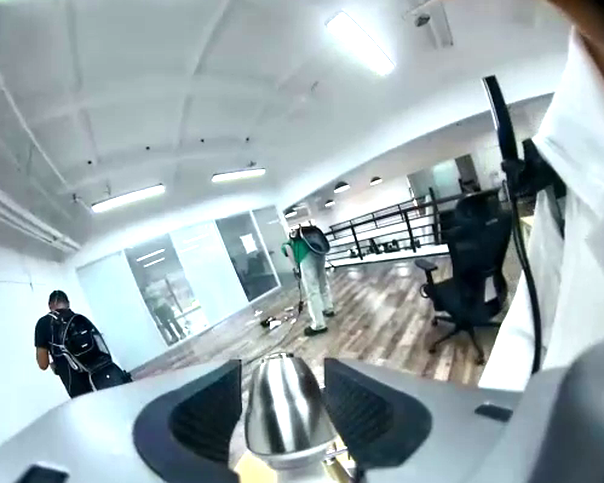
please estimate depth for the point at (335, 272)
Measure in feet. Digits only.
15.2
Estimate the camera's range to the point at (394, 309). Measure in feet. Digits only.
7.0
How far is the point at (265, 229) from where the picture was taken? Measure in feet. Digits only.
17.6
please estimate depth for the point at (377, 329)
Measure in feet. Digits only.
6.1
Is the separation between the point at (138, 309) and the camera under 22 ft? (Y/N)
Y
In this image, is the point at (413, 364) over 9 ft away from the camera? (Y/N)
N
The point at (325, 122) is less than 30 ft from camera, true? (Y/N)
Y
